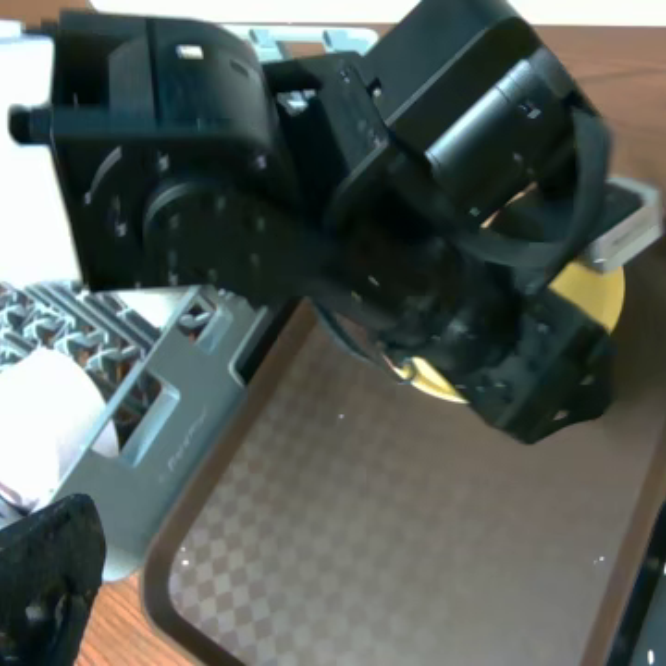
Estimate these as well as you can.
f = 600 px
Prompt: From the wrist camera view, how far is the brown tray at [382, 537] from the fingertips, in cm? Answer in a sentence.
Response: From the fingertips, the distance to the brown tray comes to 30.9 centimetres.

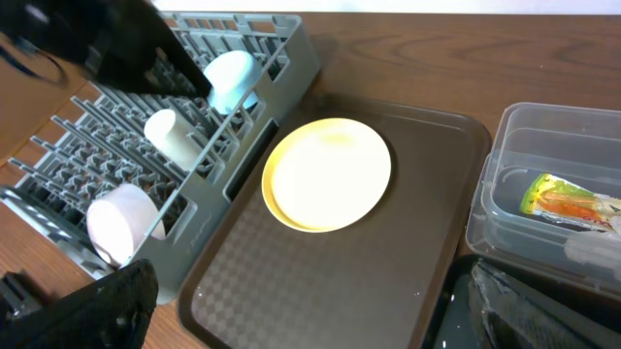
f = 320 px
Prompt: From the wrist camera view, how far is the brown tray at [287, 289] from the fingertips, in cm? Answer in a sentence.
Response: From the fingertips, the distance to the brown tray comes to 31.4 centimetres.

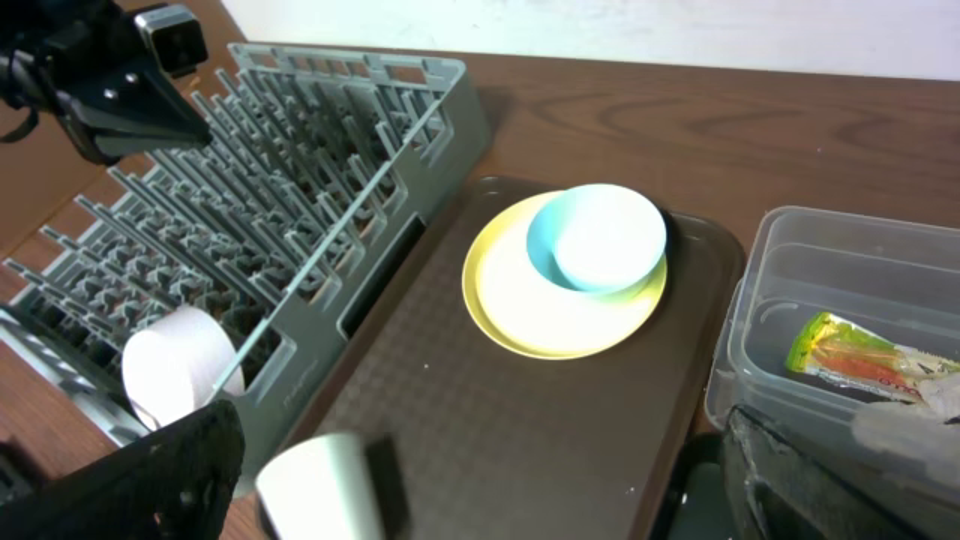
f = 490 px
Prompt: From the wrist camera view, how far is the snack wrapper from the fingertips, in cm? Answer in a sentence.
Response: From the fingertips, the distance to the snack wrapper comes to 35.1 centimetres.

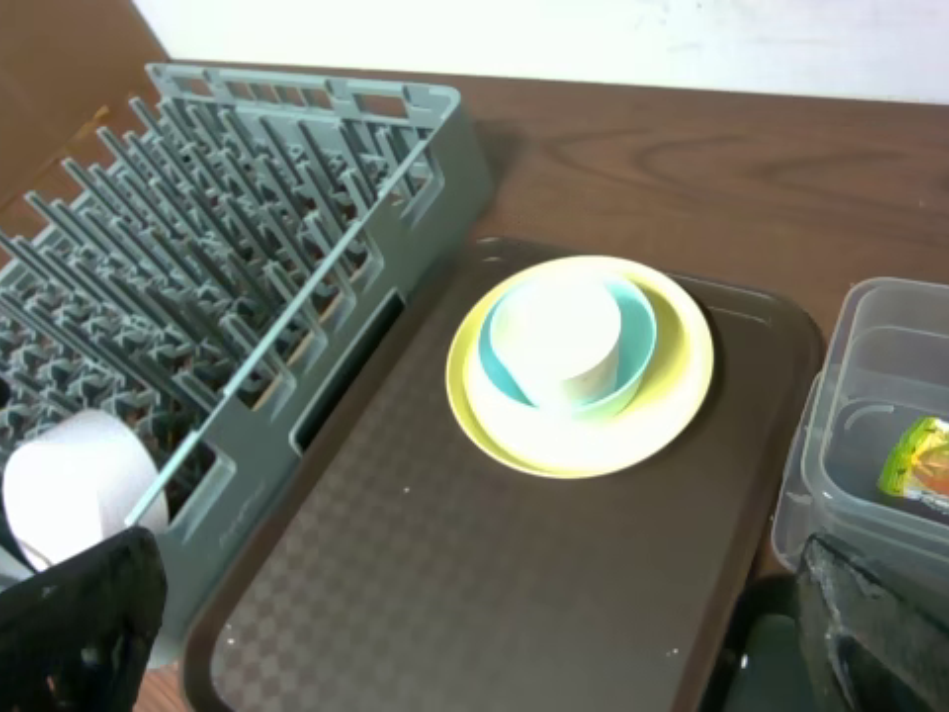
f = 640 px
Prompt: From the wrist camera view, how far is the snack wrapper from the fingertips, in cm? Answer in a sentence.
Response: From the fingertips, the distance to the snack wrapper comes to 34.9 centimetres.

